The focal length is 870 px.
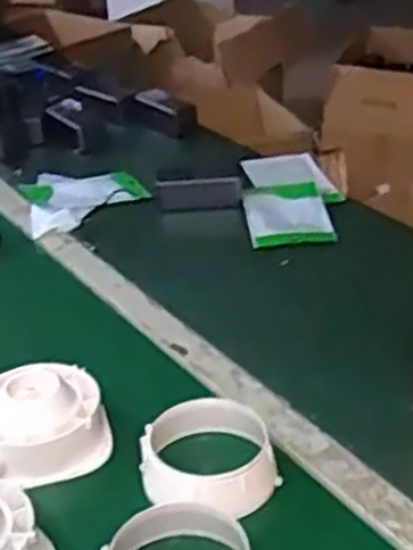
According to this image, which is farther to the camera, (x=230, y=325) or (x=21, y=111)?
(x=21, y=111)

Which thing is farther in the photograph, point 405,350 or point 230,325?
point 230,325

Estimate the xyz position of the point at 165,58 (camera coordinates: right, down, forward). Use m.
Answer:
(-0.134, -0.718, 2.904)

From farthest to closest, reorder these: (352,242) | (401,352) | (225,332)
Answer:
(352,242), (225,332), (401,352)

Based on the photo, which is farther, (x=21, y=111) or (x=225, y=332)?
(x=21, y=111)

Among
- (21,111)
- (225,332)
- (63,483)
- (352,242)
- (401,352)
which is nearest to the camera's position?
(63,483)

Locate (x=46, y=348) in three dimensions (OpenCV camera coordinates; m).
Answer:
(-0.191, 0.088, 1.045)

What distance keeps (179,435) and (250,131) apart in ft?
4.17

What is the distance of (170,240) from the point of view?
1.24 metres

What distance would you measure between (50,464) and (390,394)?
14.27 inches

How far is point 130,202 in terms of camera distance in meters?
1.31

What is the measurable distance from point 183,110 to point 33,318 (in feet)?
1.95

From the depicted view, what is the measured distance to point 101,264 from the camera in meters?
1.19

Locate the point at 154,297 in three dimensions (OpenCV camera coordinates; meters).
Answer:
(-0.068, 0.029, 1.139)

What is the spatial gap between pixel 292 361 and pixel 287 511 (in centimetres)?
23.1

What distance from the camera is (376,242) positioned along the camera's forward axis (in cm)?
117.0

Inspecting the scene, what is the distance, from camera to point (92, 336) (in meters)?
1.05

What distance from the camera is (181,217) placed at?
1.28 metres

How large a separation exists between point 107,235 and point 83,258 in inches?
2.33

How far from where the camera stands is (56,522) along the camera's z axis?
837 mm

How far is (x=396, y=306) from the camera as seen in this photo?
1.04 meters

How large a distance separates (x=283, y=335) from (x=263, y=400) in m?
0.14

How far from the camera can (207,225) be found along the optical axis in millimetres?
1264
